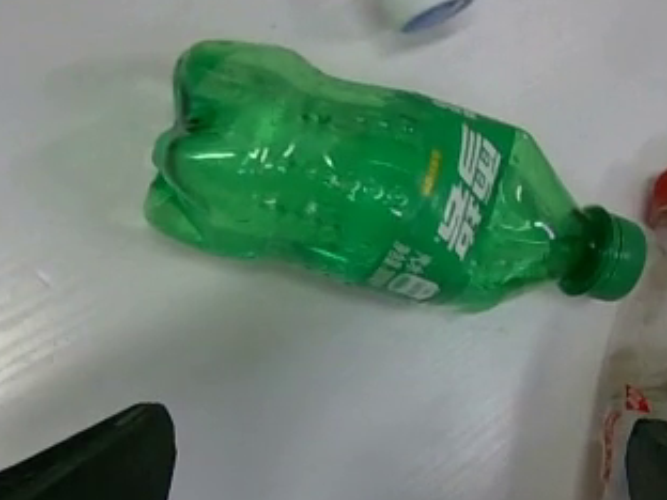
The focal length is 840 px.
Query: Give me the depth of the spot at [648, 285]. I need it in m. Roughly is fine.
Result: about 0.30 metres
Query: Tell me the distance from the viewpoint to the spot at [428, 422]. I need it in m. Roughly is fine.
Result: about 0.28 metres
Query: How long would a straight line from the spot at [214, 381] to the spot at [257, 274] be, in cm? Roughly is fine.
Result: about 4 centimetres
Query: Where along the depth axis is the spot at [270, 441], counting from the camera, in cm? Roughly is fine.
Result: about 27 centimetres
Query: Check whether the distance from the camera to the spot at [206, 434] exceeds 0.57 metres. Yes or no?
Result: no
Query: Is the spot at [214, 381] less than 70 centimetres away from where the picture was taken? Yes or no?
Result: yes
